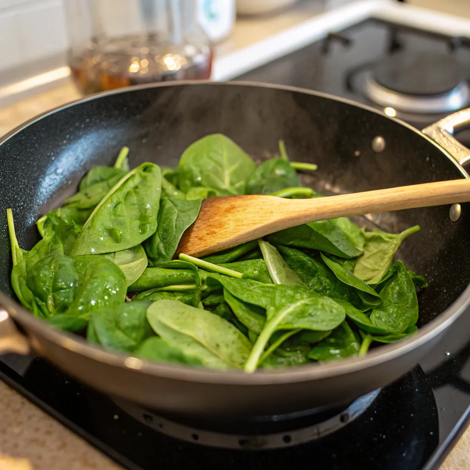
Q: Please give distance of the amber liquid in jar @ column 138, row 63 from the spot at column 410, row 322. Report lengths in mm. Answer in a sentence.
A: The distance separating the amber liquid in jar @ column 138, row 63 and the spot at column 410, row 322 is roughly 359 millimetres.
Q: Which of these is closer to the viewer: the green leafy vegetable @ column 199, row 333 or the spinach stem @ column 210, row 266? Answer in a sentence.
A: Of the green leafy vegetable @ column 199, row 333 and the spinach stem @ column 210, row 266, the lower depth value goes to the green leafy vegetable.
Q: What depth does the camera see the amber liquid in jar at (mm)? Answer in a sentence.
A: The depth of the amber liquid in jar is 685 millimetres.
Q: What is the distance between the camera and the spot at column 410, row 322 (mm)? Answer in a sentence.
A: The camera is separated from the spot at column 410, row 322 by 461 millimetres.
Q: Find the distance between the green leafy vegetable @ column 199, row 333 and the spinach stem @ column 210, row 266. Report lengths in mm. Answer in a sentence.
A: The straight-line distance between the green leafy vegetable @ column 199, row 333 and the spinach stem @ column 210, row 266 is 91 millimetres.
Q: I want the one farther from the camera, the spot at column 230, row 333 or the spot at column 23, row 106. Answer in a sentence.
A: Of the spot at column 230, row 333 and the spot at column 23, row 106, the one with the larger depth is the spot at column 23, row 106.
